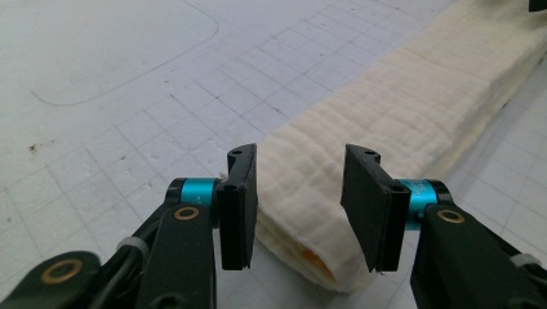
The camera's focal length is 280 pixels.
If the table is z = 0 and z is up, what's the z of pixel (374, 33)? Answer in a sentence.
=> Its height is 0 cm.
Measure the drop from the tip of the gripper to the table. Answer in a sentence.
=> The tips are 3 cm up.
